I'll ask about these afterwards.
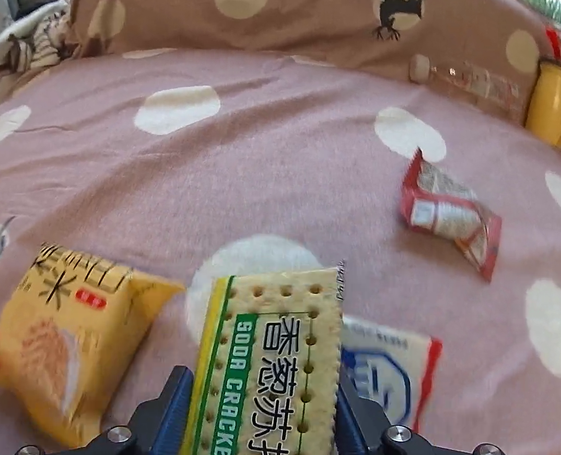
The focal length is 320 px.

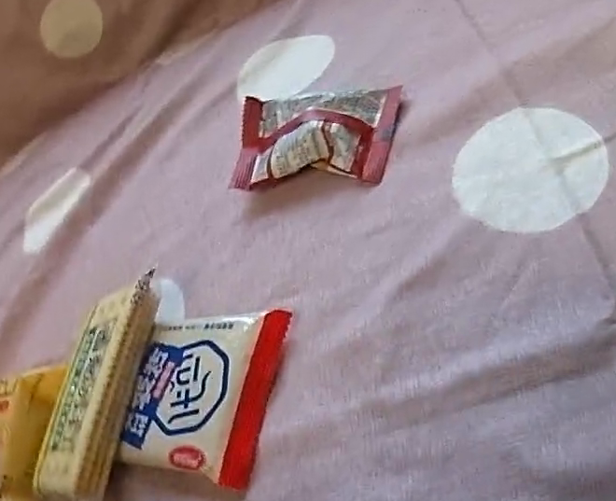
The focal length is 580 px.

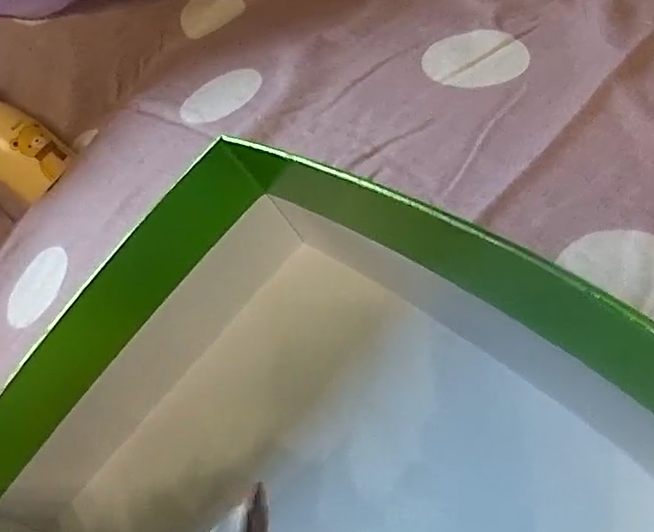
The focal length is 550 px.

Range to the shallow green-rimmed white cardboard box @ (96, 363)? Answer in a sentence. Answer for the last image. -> Its depth is about 214 millimetres.
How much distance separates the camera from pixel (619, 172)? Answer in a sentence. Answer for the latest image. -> That's 224 millimetres.
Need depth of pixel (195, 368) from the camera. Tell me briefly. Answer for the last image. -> Maybe 244 millimetres.
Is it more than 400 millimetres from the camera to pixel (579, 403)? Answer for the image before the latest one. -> no
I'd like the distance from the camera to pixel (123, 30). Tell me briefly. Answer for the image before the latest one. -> Estimated at 515 millimetres.
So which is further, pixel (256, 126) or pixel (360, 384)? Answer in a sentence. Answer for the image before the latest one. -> Pixel (256, 126) lies farther out.
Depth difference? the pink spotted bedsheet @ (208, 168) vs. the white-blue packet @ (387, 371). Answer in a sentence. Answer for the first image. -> The pink spotted bedsheet @ (208, 168) is 79 millimetres farther back.
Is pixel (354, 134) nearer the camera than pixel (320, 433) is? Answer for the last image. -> no
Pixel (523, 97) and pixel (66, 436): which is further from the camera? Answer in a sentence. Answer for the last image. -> Pixel (523, 97) is the farther one.
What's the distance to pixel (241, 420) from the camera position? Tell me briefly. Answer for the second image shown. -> Close to 204 millimetres.
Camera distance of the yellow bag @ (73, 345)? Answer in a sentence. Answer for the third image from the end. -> The depth is 99 millimetres.
